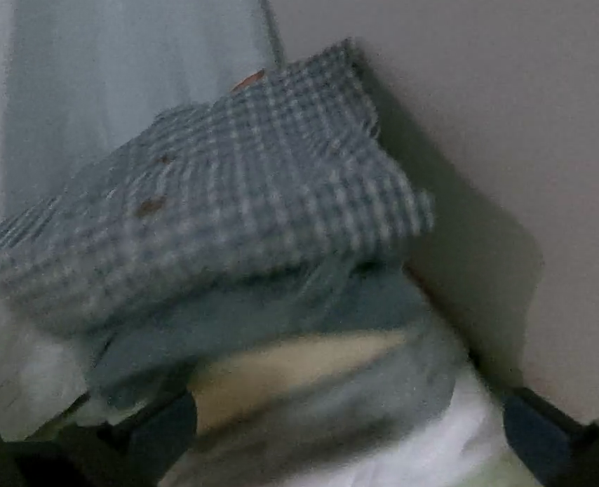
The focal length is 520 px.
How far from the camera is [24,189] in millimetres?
427

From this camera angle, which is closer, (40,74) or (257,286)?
(257,286)

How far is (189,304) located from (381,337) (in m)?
0.128

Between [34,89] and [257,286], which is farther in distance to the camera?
[34,89]

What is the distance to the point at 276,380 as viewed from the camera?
13.00 inches

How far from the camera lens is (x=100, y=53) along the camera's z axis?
435 millimetres

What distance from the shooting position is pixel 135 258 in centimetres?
28.6

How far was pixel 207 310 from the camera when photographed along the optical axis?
0.315 meters

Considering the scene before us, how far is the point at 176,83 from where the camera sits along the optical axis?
0.469 metres

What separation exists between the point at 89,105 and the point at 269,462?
34.3cm

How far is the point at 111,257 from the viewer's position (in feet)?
0.939

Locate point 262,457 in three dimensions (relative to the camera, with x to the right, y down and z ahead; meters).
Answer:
(-0.027, 0.145, 0.334)

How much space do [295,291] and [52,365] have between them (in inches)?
13.02

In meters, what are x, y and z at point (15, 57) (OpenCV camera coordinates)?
(-0.256, -0.166, 0.394)

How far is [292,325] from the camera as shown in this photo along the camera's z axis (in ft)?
1.056

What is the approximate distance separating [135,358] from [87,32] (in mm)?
299

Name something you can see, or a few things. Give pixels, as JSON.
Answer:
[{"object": "folded checked shirt", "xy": [211, 193]}, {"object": "wall", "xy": [456, 228]}]
